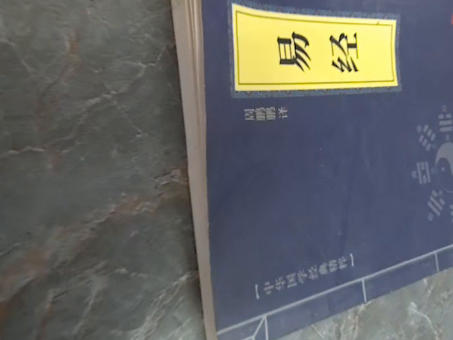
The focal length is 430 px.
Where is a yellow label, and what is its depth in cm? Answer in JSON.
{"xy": [296, 51], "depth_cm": 18.2}
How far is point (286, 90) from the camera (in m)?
0.18
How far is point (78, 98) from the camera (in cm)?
14.5
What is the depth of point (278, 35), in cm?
17.7
